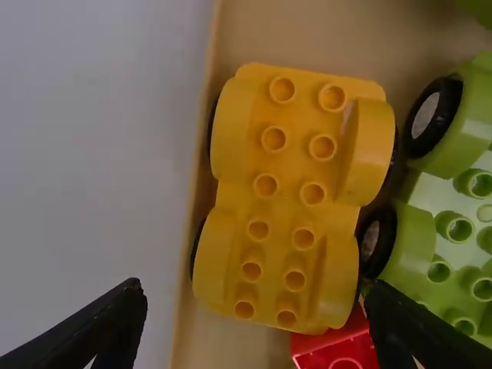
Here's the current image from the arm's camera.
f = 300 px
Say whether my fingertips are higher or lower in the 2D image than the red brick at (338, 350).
Higher

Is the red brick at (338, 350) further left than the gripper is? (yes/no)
No

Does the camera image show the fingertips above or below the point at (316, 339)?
Above

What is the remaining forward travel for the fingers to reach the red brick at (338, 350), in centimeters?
0.5

